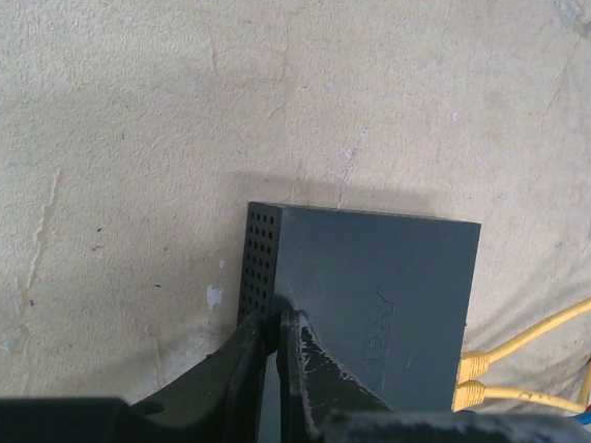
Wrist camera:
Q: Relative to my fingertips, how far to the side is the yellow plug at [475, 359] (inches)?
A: right: 4
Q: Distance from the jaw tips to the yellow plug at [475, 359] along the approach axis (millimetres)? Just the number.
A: 29
